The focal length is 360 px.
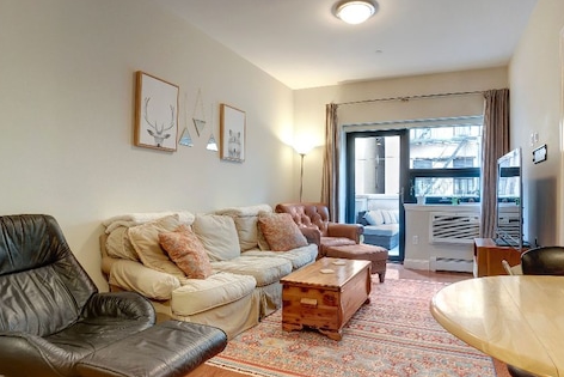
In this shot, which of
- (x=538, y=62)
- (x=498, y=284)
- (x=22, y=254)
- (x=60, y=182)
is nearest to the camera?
(x=498, y=284)

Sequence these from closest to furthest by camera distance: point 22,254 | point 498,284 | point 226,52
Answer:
point 498,284, point 22,254, point 226,52

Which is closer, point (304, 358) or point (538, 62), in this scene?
point (304, 358)

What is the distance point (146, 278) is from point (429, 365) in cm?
192

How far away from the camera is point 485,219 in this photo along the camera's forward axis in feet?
14.7

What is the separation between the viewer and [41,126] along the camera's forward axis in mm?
2406

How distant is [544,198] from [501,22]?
5.89 feet

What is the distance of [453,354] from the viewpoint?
90.8 inches

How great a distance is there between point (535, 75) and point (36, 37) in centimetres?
394

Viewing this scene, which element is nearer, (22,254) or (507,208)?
(22,254)

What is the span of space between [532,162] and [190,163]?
11.0 ft

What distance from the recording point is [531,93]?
11.1 feet

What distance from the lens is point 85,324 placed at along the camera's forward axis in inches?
82.6

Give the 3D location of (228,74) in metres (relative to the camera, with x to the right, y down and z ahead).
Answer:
(-0.61, -1.33, 4.29)

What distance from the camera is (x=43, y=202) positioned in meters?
2.40

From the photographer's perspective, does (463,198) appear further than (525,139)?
Yes

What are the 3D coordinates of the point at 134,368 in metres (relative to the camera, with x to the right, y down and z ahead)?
(-0.59, 0.72, 1.48)

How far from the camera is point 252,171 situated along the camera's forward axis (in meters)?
4.77

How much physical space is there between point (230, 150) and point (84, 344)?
275 cm

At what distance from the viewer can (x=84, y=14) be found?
2681 millimetres

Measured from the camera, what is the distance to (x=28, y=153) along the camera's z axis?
2326 mm

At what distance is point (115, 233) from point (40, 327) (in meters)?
0.85

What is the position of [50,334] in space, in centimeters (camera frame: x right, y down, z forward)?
(-125, 80, 202)
